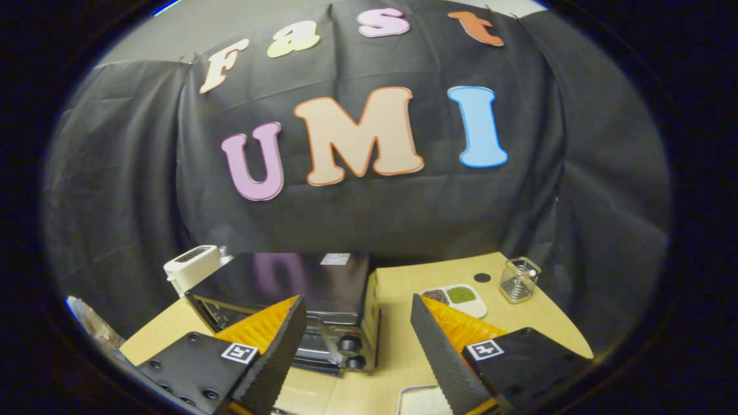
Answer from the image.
The surface at (295, 116) sits 24.4 in from the camera.
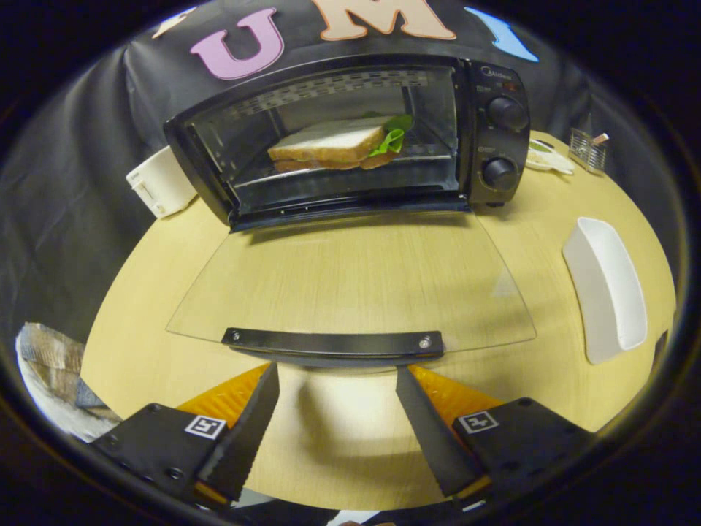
The door handle near (332, 342) sits 5.8 in from the camera.
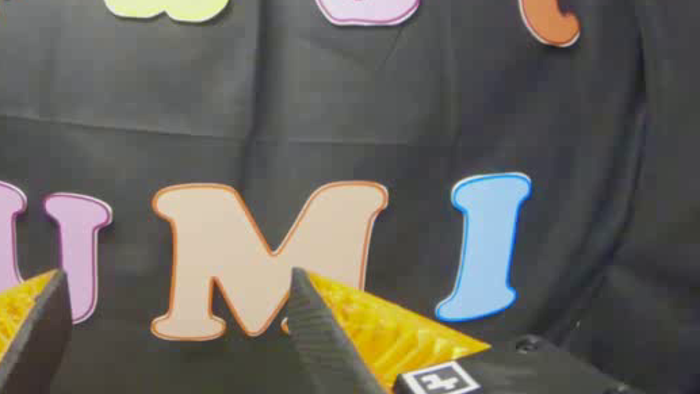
The surface at (267, 25) sits 26.5 in from the camera.
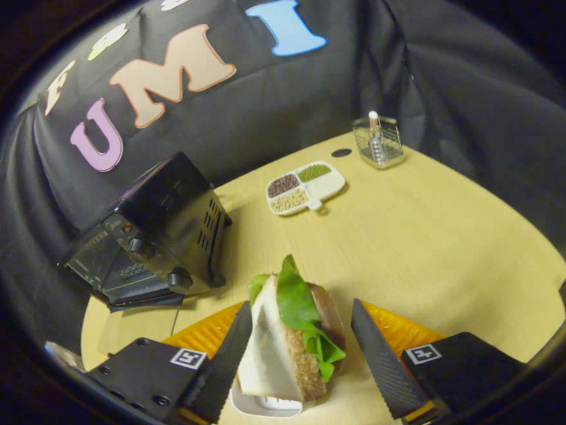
The orange plate near (401, 332) sits 3.2 in from the camera.
